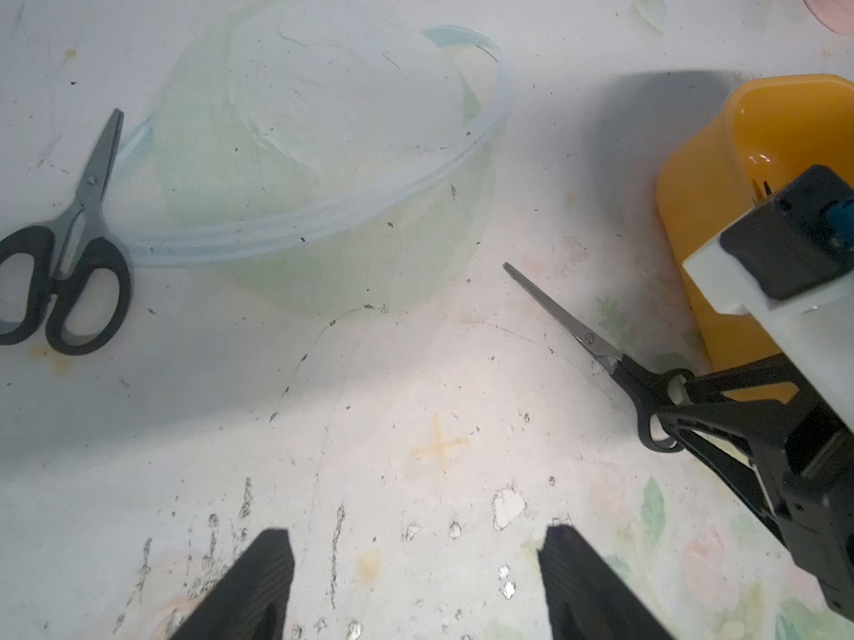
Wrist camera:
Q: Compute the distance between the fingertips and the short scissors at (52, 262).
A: 20.2 centimetres.
